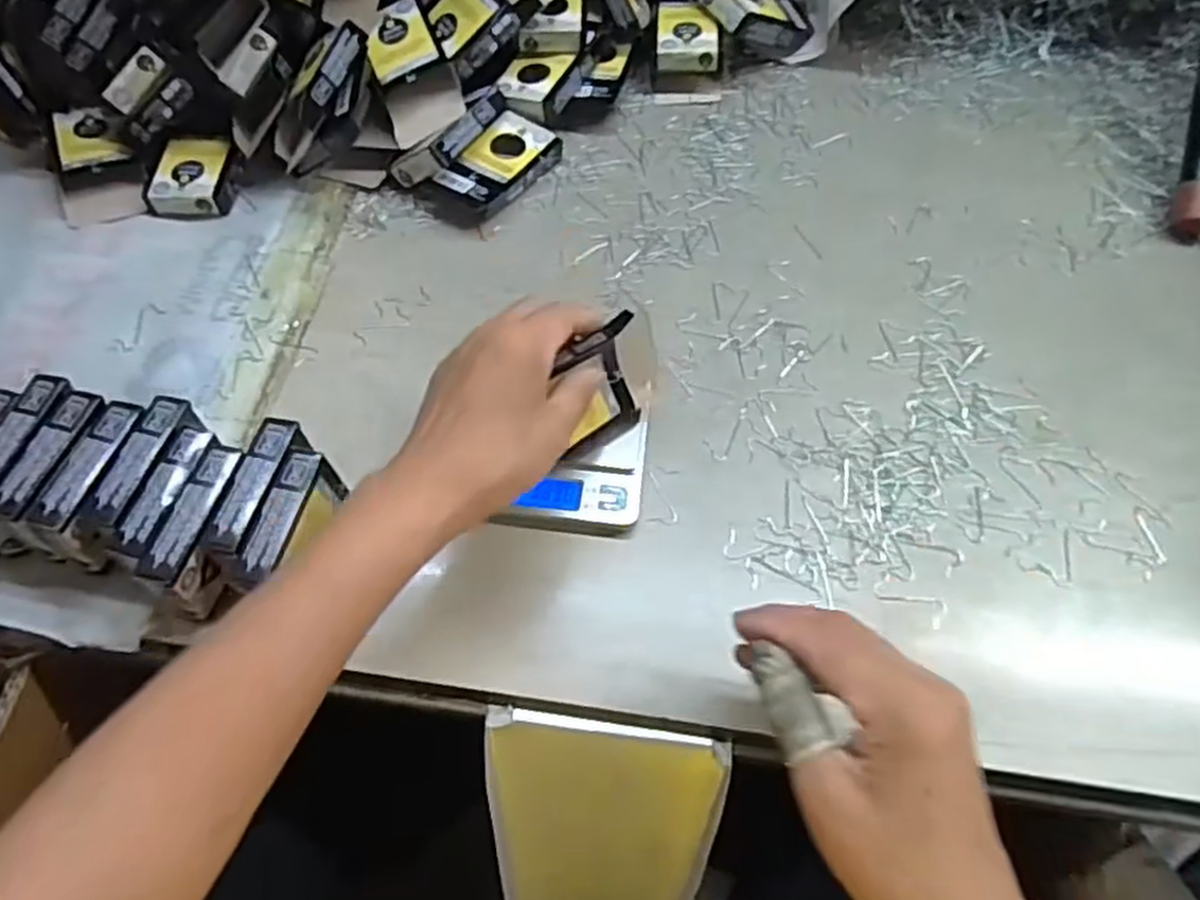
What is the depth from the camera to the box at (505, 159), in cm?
57.9
